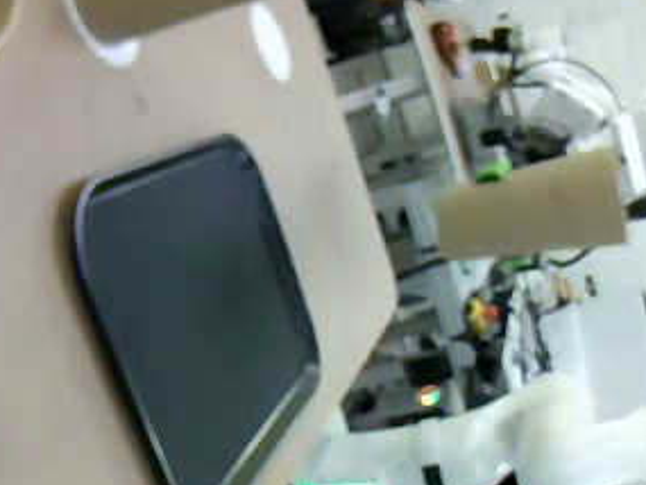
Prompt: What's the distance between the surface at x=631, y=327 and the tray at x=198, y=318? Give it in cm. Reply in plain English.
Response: As the crow flies, the surface at x=631, y=327 to the tray at x=198, y=318 is 219.3cm.

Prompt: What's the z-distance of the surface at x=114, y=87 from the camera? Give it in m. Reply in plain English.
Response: In camera coordinates, the surface at x=114, y=87 has a depth of 0.624m.

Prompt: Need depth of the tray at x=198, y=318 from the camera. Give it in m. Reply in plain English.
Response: The tray at x=198, y=318 lies at roughly 0.647m from the camera.

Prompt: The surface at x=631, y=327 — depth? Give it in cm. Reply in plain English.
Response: From the viewpoint of this photo, the surface at x=631, y=327 is 253.8cm away.

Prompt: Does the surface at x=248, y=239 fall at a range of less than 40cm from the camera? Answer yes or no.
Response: no

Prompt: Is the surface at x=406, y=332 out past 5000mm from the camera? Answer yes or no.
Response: no

